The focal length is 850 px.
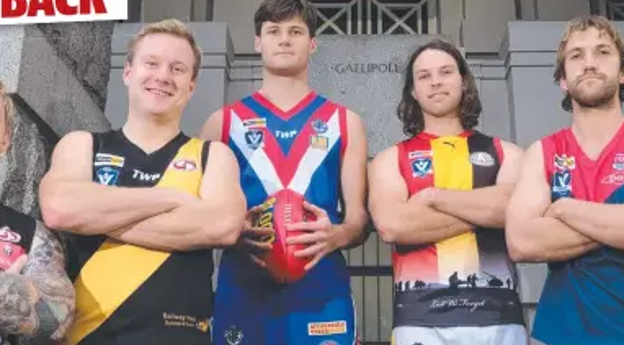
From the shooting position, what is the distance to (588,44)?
11.9 ft

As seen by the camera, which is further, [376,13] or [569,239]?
[376,13]

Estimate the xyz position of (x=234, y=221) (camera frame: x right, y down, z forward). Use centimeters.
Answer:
(-30, 19, 339)

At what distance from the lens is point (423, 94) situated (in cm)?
416

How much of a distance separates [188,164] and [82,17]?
176cm

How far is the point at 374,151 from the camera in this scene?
8.70 metres

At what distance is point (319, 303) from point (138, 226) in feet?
3.26

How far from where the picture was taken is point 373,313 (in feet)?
27.0

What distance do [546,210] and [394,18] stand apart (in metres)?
7.50

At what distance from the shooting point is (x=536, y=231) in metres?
3.40

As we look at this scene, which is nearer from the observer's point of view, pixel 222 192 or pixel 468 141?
pixel 222 192

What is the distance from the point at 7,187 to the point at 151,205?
1.24m

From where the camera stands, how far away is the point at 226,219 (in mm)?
3376

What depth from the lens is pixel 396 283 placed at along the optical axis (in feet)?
13.1

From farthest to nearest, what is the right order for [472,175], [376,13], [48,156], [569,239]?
[376,13], [48,156], [472,175], [569,239]

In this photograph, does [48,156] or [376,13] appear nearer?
[48,156]

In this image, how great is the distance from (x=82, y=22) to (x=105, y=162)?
6.71ft

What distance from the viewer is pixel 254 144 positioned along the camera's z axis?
13.9 ft

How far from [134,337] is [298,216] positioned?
0.85 m

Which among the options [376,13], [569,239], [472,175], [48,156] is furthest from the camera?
[376,13]

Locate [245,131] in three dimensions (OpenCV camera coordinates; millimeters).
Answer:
(-327, -205, 4265)

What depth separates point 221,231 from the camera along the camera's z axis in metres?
3.36

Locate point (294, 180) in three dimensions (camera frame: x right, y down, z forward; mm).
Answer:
(-81, 39, 4131)
